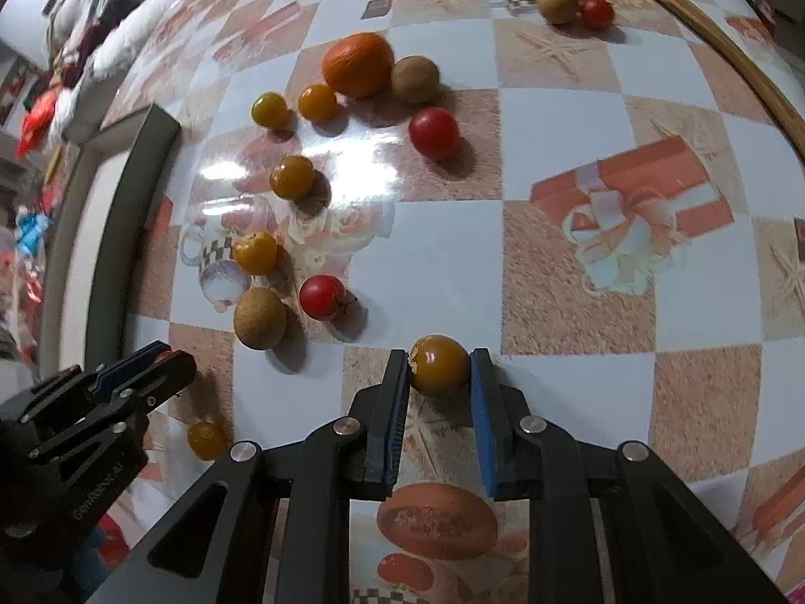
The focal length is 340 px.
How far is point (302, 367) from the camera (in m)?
0.143
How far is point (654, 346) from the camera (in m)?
0.117
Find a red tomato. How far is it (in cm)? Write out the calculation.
Location: (431, 126)
Edges: (411, 141), (457, 125)
Apparent size = √((457 − 411)² + (141 − 125)²) = 49 px
True size ≈ 2.0 cm
Depth = focal length × true size ÷ apparent size = 340 × 2.0 ÷ 49 = 13.9 cm
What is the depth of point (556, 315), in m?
0.128
